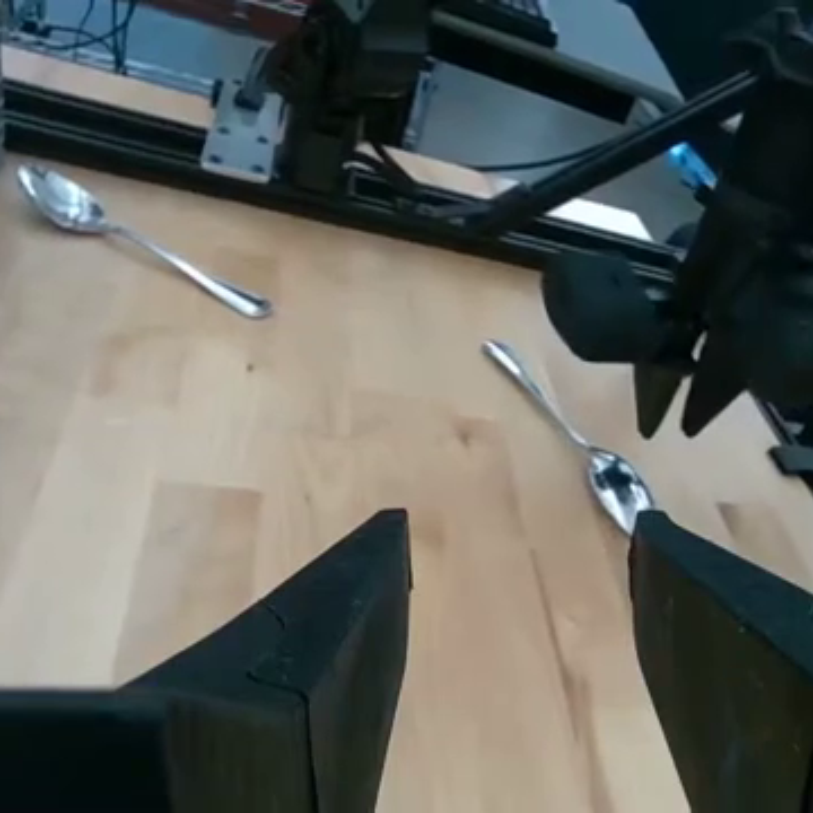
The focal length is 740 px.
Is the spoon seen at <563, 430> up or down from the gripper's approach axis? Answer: Down.
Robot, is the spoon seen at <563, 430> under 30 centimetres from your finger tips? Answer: No.
